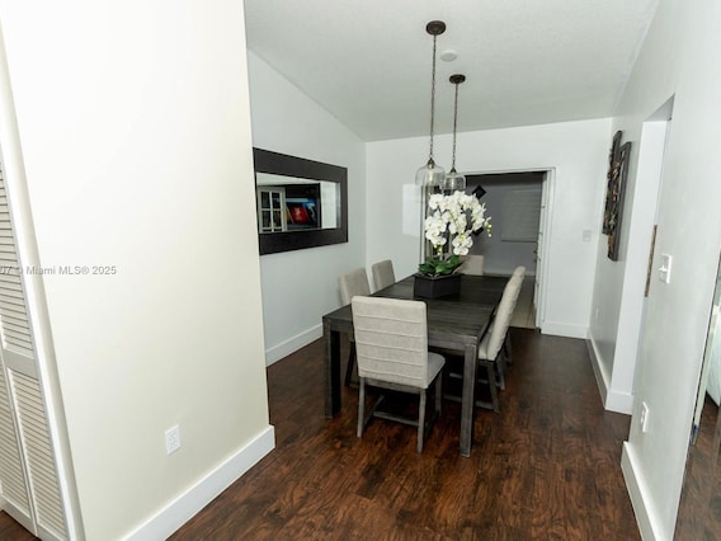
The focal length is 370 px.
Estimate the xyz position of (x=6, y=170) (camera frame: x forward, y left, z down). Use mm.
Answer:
(1124, 1082, -305)

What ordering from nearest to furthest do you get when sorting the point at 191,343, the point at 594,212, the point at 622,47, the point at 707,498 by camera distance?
the point at 707,498, the point at 191,343, the point at 622,47, the point at 594,212

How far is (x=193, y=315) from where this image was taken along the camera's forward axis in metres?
1.67

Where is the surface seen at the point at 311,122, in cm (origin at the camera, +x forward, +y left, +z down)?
(378, 50, -152)

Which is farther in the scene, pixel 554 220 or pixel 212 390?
pixel 554 220

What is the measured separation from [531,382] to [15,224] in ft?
10.9

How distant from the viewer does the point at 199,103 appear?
1638mm

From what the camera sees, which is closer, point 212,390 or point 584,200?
point 212,390

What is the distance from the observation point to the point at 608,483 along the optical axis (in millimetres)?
1904

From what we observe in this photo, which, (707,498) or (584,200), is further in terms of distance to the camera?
(584,200)

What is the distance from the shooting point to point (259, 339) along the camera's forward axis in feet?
6.83

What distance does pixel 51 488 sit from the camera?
55.4 inches

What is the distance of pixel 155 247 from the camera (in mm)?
1489

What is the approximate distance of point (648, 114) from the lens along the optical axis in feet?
7.08

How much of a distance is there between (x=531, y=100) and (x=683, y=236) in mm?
2506

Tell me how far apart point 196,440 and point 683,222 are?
2.27 meters

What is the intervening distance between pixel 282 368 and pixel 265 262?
989 millimetres

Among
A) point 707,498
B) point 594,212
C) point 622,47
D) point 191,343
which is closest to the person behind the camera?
point 707,498

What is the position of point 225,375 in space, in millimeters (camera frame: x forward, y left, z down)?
(1862, 684, 529)

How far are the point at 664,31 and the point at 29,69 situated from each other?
2.79 m

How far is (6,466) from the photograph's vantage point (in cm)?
160

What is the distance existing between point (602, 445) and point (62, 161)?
2985mm

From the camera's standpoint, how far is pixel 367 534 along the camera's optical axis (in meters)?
1.62
